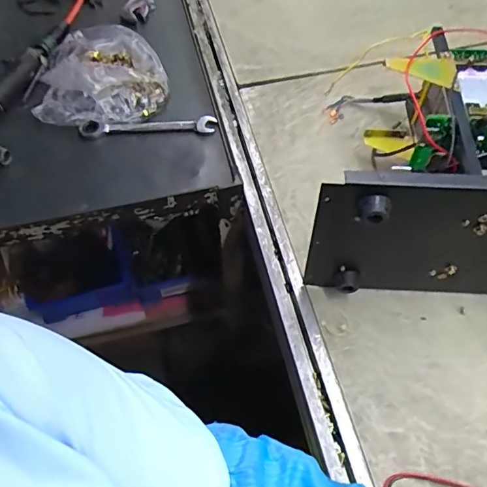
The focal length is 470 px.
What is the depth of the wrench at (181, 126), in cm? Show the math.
Edge pixels: (78, 130), (217, 124)
Physical size across the view ≈ 21.0 cm
Size in the image = sqrt((217 - 78)^2 + (130 - 124)^2) = 139 px
Distance from the camera = focal length * physical size / size in the image = 470 * 21.0 / 139 = 71.0 cm
